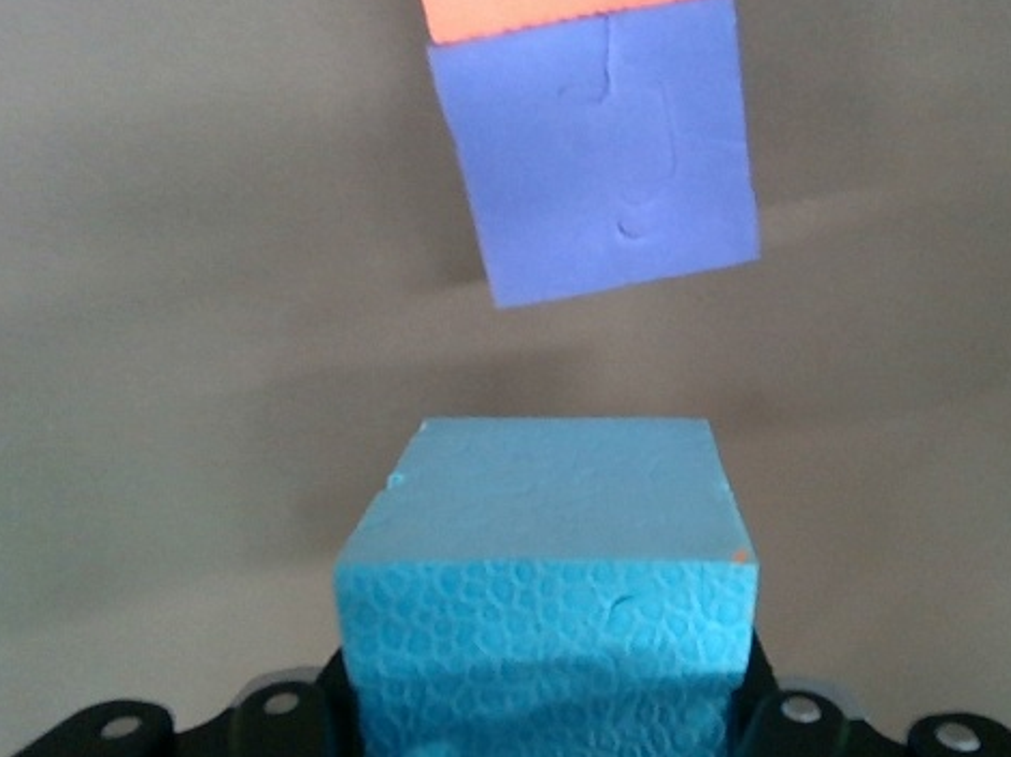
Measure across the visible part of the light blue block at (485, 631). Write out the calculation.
True size ≈ 5.7 cm
Endpoints: (340, 631), (749, 631)
Size in the image = 749 − 340 = 409 px
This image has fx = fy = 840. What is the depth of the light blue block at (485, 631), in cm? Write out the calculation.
Depth = focal length × true size / size in the image = 840 × 5.7 / 409 = 11.7 cm
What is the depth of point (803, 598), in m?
0.334
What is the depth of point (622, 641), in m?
0.116
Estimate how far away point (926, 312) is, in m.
0.270
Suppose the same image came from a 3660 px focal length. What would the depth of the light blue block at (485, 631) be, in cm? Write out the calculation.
Depth = focal length × true size / size in the image = 3660 × 5.7 / 409 = 51.0 cm
